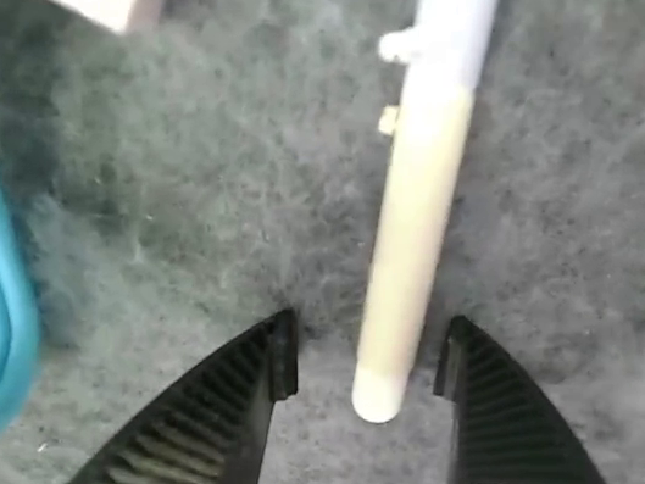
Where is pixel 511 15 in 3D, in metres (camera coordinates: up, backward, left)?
(0.039, -0.093, -0.032)

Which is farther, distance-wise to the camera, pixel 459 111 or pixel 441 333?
pixel 441 333

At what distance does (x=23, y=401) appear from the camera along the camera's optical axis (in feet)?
0.389

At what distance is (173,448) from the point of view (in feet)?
0.287

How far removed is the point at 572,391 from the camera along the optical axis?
122 millimetres

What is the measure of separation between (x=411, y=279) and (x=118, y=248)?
0.059 meters

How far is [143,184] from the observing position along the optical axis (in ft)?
0.352

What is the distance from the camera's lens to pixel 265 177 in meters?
0.106

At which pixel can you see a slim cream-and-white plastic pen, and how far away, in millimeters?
(426, 195), 101 millimeters

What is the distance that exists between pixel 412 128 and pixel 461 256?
0.029 metres

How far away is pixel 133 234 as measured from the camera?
11.2cm

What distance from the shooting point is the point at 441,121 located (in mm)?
96

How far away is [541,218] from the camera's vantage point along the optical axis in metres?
0.106

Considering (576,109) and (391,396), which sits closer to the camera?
(576,109)

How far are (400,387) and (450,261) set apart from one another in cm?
3.1

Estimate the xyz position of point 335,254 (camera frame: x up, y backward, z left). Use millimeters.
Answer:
(-2, -111, -3)

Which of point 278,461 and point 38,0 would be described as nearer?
point 38,0

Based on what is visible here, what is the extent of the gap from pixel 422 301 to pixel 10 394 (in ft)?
0.284
